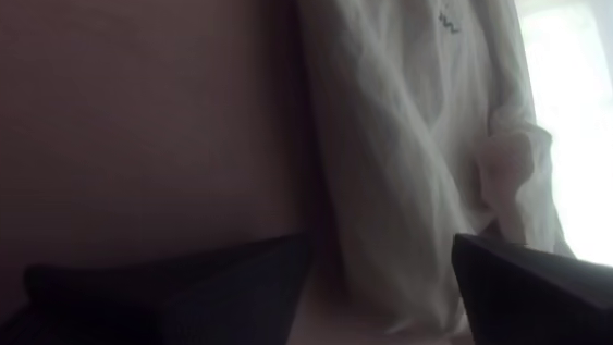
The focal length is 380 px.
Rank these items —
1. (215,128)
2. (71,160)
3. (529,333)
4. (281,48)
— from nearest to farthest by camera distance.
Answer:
1. (529,333)
2. (71,160)
3. (215,128)
4. (281,48)

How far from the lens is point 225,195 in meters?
0.11

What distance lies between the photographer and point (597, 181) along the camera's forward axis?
1.544 ft

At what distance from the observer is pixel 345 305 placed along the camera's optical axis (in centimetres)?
14.3

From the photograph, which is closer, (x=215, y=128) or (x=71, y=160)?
(x=71, y=160)

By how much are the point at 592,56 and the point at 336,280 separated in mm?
621

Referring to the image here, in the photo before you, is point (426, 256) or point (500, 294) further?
point (426, 256)

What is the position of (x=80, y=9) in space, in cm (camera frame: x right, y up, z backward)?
(-6.5, 4.2, -8.2)

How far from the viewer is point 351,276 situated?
131 mm

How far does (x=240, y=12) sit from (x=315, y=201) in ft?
0.24

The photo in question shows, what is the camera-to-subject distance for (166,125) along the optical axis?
10.1cm

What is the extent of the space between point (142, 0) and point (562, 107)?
0.64 meters

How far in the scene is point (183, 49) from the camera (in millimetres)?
105

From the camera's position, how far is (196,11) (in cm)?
10.9

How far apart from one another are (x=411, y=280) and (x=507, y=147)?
0.12m

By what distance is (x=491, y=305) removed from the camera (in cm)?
7.2

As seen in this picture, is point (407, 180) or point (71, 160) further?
point (407, 180)

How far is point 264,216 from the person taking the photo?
0.398 ft

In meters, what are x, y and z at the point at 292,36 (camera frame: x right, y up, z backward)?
(-0.007, 0.052, -0.137)

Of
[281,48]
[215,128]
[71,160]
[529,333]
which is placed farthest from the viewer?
[281,48]

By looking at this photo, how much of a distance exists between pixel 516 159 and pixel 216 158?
0.18 meters

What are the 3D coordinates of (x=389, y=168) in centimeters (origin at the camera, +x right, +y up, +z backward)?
(2.7, 0.1, -12.0)

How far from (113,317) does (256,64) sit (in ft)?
0.32
